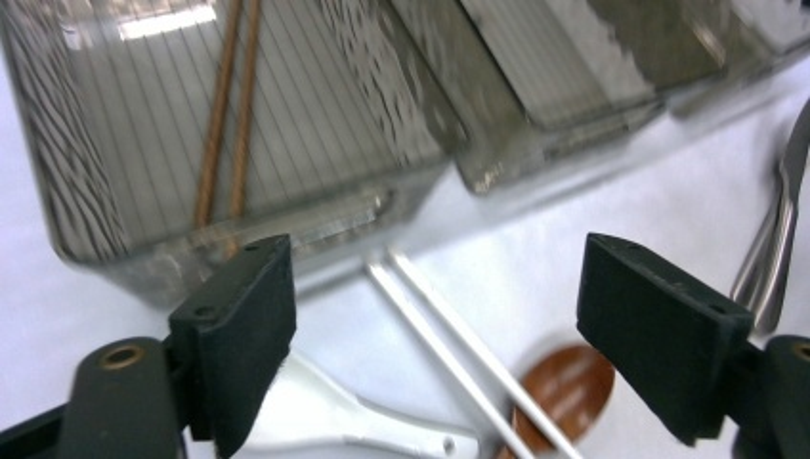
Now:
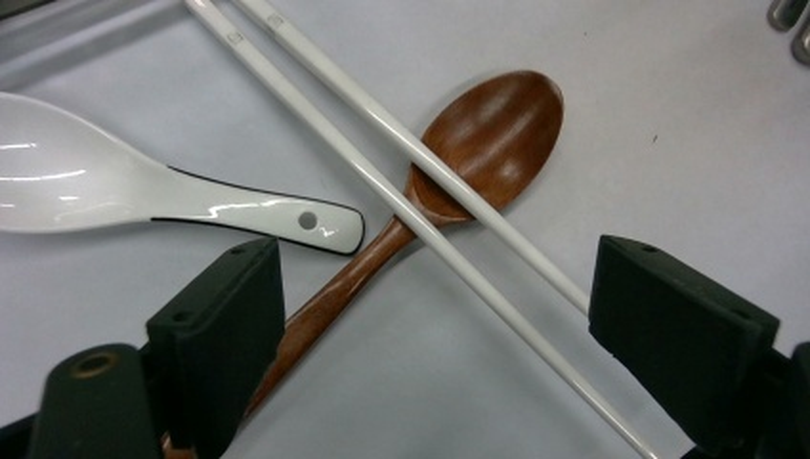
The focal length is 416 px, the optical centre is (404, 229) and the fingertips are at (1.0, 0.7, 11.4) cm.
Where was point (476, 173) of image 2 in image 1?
[559, 417]
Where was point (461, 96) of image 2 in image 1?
[548, 358]
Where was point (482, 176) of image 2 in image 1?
[563, 420]
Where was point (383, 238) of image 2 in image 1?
out of view
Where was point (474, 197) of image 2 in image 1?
[553, 430]
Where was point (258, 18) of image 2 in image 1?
[417, 286]
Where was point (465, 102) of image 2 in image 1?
[553, 364]
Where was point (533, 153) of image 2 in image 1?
[596, 405]
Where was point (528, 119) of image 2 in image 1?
[593, 381]
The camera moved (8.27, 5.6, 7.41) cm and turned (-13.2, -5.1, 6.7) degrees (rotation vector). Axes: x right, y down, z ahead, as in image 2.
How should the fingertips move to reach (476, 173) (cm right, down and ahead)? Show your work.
In image 1: (559, 417)
Lens distortion: small
Without the rotation = (559, 417) rotated by (13.2, 5.1, -6.7) degrees = (605, 295)
Parallax in x = 605 - 476 = 129 px
Pixels from centre = 605 - 404 = 201 px
Depth = (focal length · move right - pixels from centre · move ahead) / parallax = (416 · 8.27 - 201 · 7.41) / 129 = (3440.32 - 1489.41) / 129 = 1950.91 / 129 = 15.1 cm
Right of the camera = (x - centre x) · depth / focal length = (476 - 404) · 15.1 / 416 = 2.6 cm
Down from the camera = (y - centre y) · depth / focal length = (173 - 229) · 15.1 / 416 = -2.0 cm
From the fingertips = (right, down, depth) - fingertips = (2.6, -2.0, 15.1) - (1.0, 0.7, 11.4) = (1.6, -2.7, 3.7) cm
Between the fingers? no
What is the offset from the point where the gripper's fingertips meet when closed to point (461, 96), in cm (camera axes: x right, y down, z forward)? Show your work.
In image 1: (548, 358)
Lens distortion: small
Without the rotation = (548, 358) rotated by (13.2, 5.1, -6.7) degrees = (593, 242)
Parallax in y = 242 - 96 = 146 px
Pixels from centre = 242 - 229 = 13 px
Depth = (focal length · move down - pixels from centre · move ahead) / parallax = (416 · 5.6 - 13 · 7.41) / 146 = (2329.6 - 96.33) / 146 = 2233.27 / 146 = 15.3 cm
Right of the camera = (x - centre x) · depth / focal length = (461 - 404) · 15.3 / 416 = 2.1 cm
Down from the camera = (y - centre y) · depth / focal length = (96 - 229) · 15.3 / 416 = -4.9 cm
From the fingertips = (right, down, depth) - fingertips = (2.1, -4.9, 15.3) - (1.0, 0.7, 11.4) = (1.1, -5.6, 3.9) cm
Between the fingers? no
